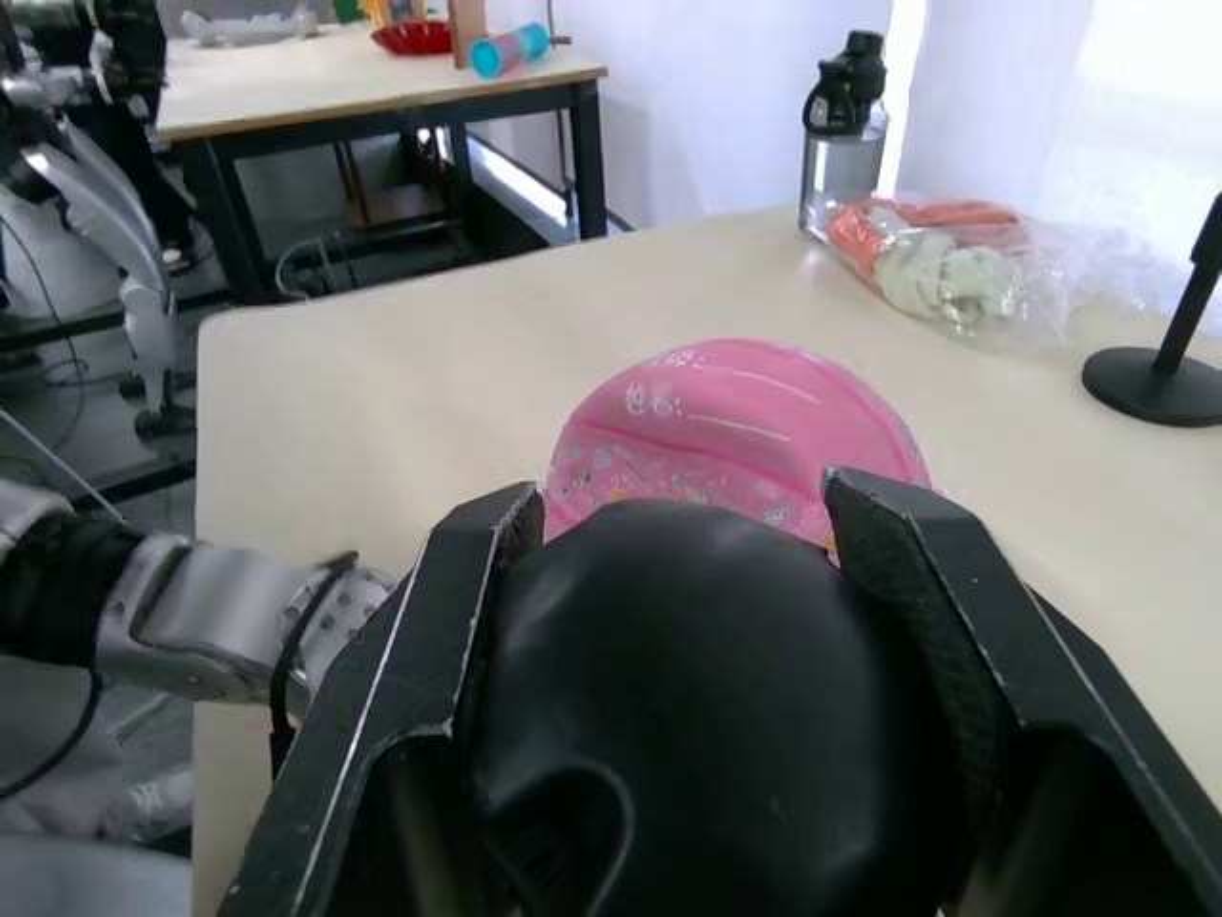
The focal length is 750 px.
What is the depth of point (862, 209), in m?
0.716
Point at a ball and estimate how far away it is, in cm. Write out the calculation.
Location: (737, 430)
Endpoints: (560, 435), (917, 447)
Apparent span = sqrt((917 - 560)**2 + (447 - 435)**2) = 357 px
Actual span ~ 16.9 cm
Distance = focal length * actual span / apparent span = 750 * 16.9 / 357 = 35.5 cm
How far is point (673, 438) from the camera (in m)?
0.349
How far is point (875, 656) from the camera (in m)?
0.065
